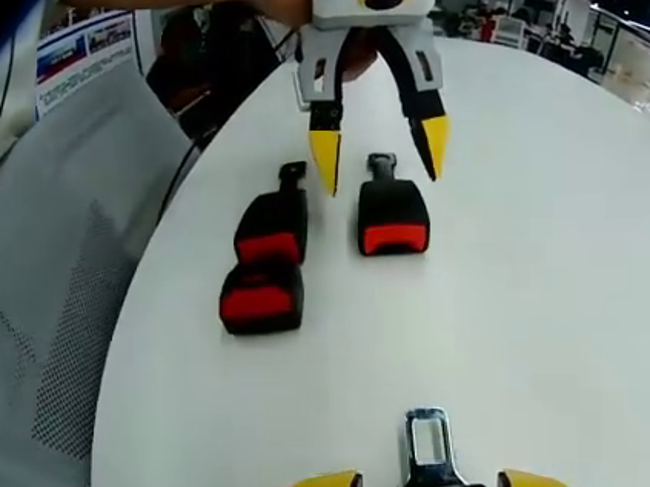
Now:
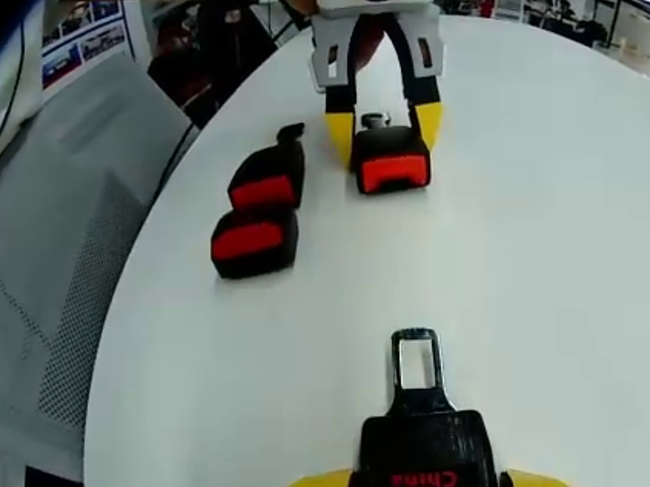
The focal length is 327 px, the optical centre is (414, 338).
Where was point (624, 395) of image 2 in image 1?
[596, 456]
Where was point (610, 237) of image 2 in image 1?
[595, 301]
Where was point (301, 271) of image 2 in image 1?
[307, 332]
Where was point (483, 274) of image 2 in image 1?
[476, 344]
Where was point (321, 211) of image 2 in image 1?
[324, 268]
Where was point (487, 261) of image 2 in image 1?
[480, 331]
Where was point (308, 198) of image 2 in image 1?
[311, 254]
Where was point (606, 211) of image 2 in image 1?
[593, 272]
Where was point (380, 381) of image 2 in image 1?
[382, 446]
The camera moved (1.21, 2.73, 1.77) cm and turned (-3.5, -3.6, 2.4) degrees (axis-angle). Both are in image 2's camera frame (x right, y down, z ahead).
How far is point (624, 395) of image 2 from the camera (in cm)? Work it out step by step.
Same point in image 1: (596, 456)
Lens distortion: too large to triangulate
Estimated depth ~ 15.2 cm
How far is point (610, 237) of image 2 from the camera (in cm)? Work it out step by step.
Same point in image 1: (595, 301)
Lens distortion: too large to triangulate
Estimated depth ~ 21.6 cm
